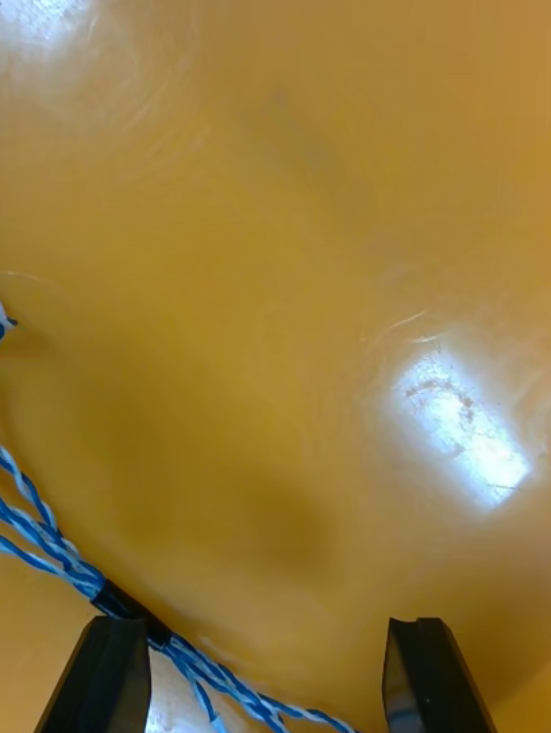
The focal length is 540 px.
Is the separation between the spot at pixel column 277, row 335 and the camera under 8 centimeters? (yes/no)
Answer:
No.
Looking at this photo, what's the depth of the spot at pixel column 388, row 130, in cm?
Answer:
10.9 centimeters, roughly.
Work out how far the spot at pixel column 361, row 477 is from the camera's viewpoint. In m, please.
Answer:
About 0.123 meters.
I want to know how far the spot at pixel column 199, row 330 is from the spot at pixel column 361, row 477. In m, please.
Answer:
The distance is about 0.050 meters.
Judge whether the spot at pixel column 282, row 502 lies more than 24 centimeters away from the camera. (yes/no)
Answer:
No.
